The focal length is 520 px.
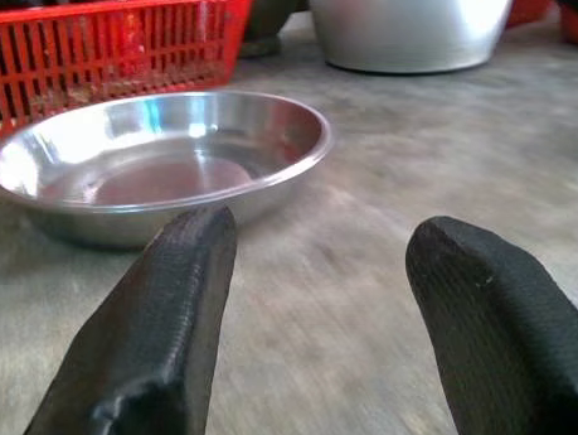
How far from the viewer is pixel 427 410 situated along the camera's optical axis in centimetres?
14.1

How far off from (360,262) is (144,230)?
0.086 meters

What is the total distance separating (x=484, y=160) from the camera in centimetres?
29.2

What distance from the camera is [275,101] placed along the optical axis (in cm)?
30.7

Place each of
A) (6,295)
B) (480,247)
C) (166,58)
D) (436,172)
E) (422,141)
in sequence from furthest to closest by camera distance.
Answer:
(166,58) > (422,141) > (436,172) > (6,295) > (480,247)

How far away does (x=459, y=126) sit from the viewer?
34.7cm

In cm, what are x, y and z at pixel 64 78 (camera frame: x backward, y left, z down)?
(-36.3, 16.3, -10.1)

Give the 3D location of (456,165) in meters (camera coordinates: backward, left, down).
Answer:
(-0.288, -0.095, -0.029)

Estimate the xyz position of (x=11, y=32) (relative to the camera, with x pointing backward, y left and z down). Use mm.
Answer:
(-320, 179, -119)

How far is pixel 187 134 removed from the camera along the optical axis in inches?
12.63

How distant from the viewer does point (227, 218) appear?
9.9cm

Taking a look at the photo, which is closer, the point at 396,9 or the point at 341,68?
the point at 396,9

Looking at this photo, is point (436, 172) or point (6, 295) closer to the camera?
point (6, 295)

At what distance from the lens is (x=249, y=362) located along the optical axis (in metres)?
0.159

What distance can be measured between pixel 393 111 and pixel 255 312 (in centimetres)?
24.6

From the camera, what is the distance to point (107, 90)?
1.281ft

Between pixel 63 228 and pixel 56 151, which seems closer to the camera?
pixel 63 228

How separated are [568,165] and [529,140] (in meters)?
0.041

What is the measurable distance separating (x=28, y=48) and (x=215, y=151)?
0.153 metres

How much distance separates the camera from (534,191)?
0.255 meters

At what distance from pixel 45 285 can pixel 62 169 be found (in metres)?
0.102

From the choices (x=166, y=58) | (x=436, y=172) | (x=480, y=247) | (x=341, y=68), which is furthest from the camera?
(x=341, y=68)
